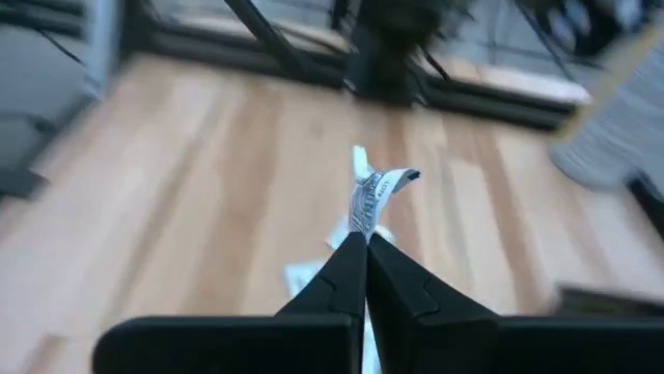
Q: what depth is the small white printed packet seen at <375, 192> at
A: 11.3 cm
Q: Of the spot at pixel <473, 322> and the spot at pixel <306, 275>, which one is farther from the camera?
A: the spot at pixel <306, 275>
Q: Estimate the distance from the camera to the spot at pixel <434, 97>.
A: 51.3 cm
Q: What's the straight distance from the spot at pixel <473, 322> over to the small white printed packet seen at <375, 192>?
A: 7.4 cm
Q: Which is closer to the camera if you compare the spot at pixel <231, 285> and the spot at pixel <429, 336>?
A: the spot at pixel <429, 336>
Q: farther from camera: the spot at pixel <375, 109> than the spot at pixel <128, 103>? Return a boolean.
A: true
